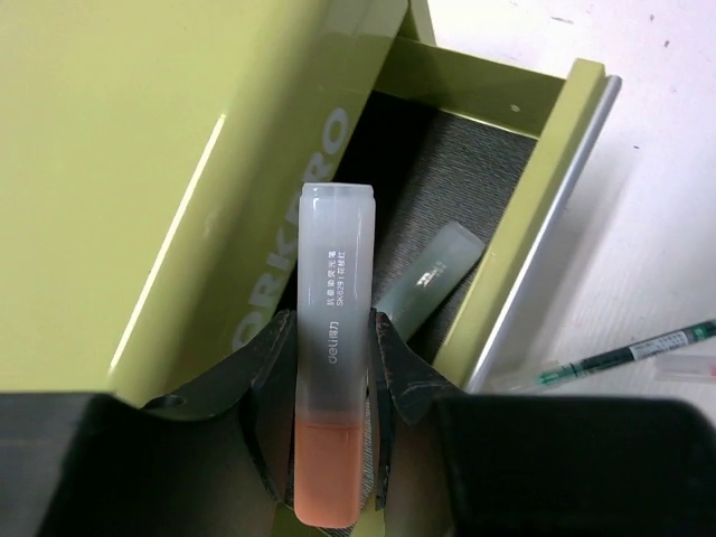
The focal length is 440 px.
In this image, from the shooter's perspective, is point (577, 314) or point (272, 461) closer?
point (272, 461)

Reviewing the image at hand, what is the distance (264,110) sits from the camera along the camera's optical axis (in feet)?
0.442

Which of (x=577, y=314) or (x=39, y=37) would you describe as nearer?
(x=39, y=37)

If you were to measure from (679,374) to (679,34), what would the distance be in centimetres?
21.9

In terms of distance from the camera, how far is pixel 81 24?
0.518 ft

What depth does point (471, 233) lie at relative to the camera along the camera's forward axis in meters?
0.212

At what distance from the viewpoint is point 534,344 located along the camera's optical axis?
0.923ft

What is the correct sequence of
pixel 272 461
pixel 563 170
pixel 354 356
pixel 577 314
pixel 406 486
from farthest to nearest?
pixel 577 314 → pixel 563 170 → pixel 354 356 → pixel 272 461 → pixel 406 486

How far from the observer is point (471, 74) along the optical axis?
19.9cm

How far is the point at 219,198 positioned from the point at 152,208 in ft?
0.069

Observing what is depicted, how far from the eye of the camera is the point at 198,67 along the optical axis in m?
0.138

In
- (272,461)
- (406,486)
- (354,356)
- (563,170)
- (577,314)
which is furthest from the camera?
(577,314)

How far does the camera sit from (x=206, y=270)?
0.137 m

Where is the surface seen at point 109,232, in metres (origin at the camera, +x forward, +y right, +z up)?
(0.138, -0.076, 0.013)

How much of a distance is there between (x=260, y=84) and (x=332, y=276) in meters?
0.063

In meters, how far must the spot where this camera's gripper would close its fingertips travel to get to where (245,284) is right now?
0.034

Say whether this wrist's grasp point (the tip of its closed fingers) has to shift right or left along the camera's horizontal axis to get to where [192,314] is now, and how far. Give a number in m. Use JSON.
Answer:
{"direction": "left", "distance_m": 0.044}

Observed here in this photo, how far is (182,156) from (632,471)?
13.6 centimetres

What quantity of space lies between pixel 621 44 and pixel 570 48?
0.032 m

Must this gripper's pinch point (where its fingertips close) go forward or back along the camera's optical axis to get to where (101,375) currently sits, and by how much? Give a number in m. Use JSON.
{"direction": "back", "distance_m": 0.019}

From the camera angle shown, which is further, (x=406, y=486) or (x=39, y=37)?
(x=39, y=37)

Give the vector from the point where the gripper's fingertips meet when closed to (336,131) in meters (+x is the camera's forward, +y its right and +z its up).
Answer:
(0.021, 0.000, 0.072)

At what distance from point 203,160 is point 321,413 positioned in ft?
0.279

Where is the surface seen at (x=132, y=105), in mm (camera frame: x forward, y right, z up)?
(144, -72, 55)

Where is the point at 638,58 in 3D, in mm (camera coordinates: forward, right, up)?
(291, 193, 143)

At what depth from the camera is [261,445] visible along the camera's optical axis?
81mm

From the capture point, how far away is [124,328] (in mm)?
132
